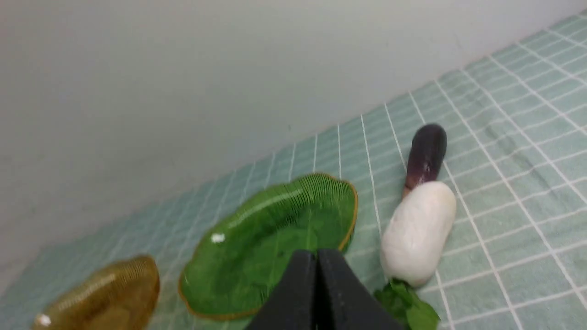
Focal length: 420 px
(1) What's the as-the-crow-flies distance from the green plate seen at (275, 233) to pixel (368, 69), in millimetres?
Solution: The distance is about 353 millimetres.
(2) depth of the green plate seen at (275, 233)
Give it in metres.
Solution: It's 0.584 metres away.
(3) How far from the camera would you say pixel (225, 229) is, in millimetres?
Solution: It's 600 millimetres away.
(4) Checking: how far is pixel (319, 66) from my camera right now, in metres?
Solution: Depth: 0.742 metres.
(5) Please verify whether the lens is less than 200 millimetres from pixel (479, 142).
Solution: no
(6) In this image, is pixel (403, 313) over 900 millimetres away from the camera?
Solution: no
